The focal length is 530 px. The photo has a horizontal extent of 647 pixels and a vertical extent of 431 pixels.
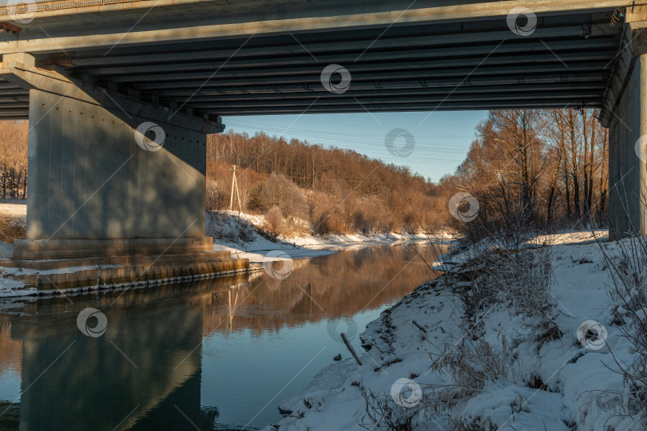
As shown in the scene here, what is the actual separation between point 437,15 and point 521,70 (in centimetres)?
524

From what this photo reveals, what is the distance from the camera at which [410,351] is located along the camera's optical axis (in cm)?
830

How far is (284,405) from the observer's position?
7887 millimetres

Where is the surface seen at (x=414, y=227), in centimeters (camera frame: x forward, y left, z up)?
(825, -142, -18)

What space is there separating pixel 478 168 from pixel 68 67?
2519 cm

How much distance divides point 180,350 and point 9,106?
70.1 ft

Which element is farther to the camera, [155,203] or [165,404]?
[155,203]

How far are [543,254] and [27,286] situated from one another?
16910mm

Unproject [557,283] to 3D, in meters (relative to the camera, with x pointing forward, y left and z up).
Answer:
(7.38, -3.27, -0.95)

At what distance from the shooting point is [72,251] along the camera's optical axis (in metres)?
20.0

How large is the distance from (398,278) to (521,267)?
18.8 m

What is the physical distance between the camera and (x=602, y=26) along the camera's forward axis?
14.2 m

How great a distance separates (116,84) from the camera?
22344mm

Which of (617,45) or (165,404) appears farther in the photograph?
(617,45)

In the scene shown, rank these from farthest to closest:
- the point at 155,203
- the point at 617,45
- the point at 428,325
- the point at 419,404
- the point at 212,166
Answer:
the point at 212,166 > the point at 155,203 > the point at 617,45 > the point at 428,325 > the point at 419,404

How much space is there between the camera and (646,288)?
4.63 meters

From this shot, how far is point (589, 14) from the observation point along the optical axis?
14055 mm

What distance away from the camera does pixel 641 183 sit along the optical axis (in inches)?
480

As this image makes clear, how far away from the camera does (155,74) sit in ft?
69.6

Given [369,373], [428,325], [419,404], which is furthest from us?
[428,325]

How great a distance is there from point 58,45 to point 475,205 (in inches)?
588

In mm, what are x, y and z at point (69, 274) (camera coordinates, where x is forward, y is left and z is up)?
(18672, 8938, -2097)

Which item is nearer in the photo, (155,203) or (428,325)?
(428,325)
